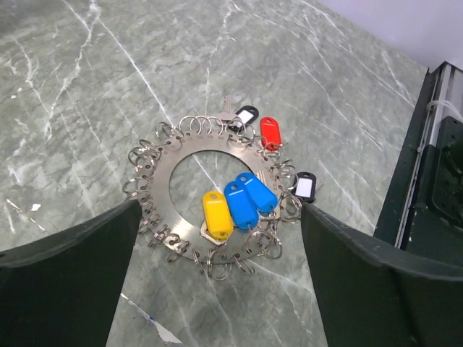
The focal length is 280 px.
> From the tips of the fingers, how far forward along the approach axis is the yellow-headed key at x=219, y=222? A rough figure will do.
4 cm.
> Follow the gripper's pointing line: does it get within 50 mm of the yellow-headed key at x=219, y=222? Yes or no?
No.
